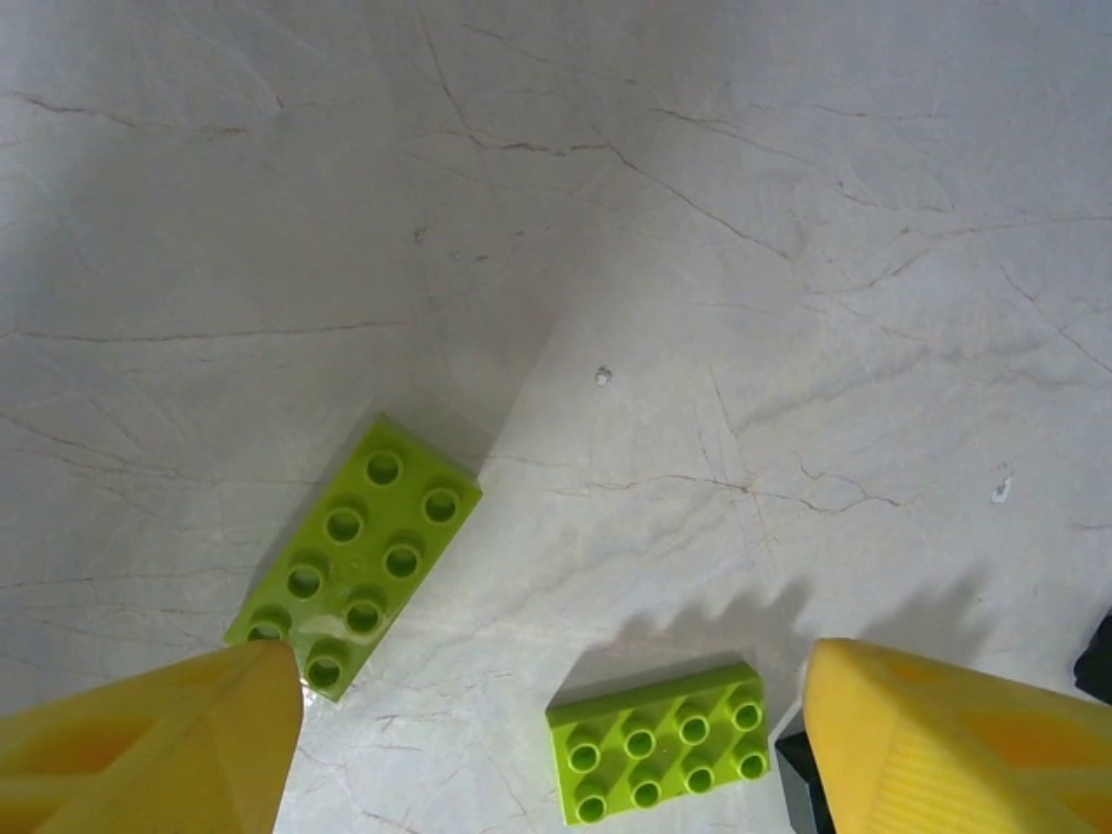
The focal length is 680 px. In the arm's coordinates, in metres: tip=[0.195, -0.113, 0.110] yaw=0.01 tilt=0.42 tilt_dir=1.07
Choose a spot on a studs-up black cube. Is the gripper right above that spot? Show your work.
Studs-up black cube: pixel (805, 798)
Going straight down, the gripper lands at: (473, 518)
Error right in the picture ≈ 0.093 m
Error up in the picture ≈ -0.085 m
Picture right, in the arm's axes = (cos(yaw), sin(yaw)) = (cos(0.01), sin(0.01)) = (1.000, 0.010)
Picture up, in the arm's axes = (-sin(yaw), cos(yaw)) = (-0.010, 1.000)
Move = error right · picture right + error up · picture up = 0.093 · (1.000, 0.010) + (-0.085) · (-0.010, 1.000) = (0.094, -0.084) m
Goal = tip + move = (0.195, -0.113) + (0.094, -0.084) = (0.289, -0.197) m
Distance to move = √(0.094² + (-0.084)²) = 0.126 m
Lined up (within 0.02 m)? 0.126 ≥ 0.02, so no
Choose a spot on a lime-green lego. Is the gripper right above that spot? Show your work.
Lime-green lego: pixel (395, 504)
Going straight down, the gripper lands at: (473, 518)
Error right in the picture ≈ -0.021 m
Error up in the picture ≈ 0.009 m
Picture right, in the arm's axes = (cos(yaw), sin(yaw)) = (cos(0.01), sin(0.01)) = (1.000, 0.010)
Picture up, in the arm's axes = (-sin(yaw), cos(yaw)) = (-0.010, 1.000)
Move = error right · picture right + error up · picture up = -0.021 · (1.000, 0.010) + 0.009 · (-0.010, 1.000) = (-0.021, 0.009) m
Goal = tip + move = (0.195, -0.113) + (-0.021, 0.009) = (0.174, -0.104) m
Distance to move = √((-0.021)² + 0.009²) = 0.023 m
Lined up (within 0.02 m)? 0.023 ≥ 0.02, so no
